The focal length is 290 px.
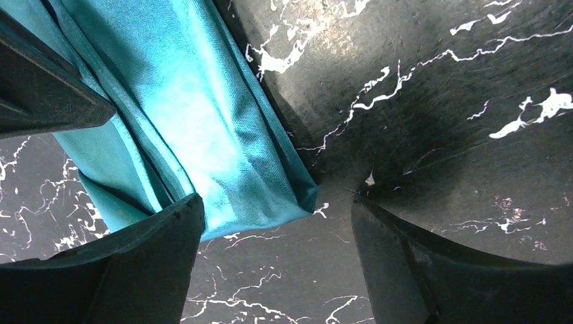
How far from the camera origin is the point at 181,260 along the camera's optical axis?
114 mm

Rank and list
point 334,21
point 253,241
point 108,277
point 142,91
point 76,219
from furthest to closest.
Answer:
point 76,219
point 253,241
point 142,91
point 334,21
point 108,277

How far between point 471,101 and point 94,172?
224 mm

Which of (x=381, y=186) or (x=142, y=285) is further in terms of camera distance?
(x=381, y=186)

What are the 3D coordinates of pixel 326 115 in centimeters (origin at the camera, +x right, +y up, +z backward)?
(2.1, 2.3, -13.8)

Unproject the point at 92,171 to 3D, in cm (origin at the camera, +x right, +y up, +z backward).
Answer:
(-13.1, -0.5, -20.1)

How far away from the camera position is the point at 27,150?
0.25 metres

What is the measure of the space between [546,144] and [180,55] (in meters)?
0.17

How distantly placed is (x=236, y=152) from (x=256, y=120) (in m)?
0.02

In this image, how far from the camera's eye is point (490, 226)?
0.13m

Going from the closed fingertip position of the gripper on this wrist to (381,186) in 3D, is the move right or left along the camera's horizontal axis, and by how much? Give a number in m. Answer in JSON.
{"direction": "right", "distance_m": 0.051}

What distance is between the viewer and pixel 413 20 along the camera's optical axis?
0.11 m

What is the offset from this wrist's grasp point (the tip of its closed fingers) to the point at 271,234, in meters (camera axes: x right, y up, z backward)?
(-0.004, -0.026, -0.034)

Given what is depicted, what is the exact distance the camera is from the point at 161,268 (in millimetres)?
96

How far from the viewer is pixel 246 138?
0.15 meters

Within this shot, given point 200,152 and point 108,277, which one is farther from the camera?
point 200,152

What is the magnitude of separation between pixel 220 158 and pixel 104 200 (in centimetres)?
10.1

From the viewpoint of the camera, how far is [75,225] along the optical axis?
0.892ft

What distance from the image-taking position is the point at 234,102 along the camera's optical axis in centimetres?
14.4

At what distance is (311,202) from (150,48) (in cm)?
11.8

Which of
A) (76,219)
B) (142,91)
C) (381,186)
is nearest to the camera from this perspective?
(381,186)

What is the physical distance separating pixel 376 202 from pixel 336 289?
0.07 meters

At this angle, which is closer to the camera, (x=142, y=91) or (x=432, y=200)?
(x=432, y=200)

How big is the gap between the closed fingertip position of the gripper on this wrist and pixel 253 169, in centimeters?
2.0

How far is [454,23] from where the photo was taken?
10.6 centimetres

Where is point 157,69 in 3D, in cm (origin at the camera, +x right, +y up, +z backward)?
(-6.7, 5.2, -15.8)

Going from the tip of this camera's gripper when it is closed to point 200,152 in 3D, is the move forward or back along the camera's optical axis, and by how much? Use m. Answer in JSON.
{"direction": "forward", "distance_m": 0.020}
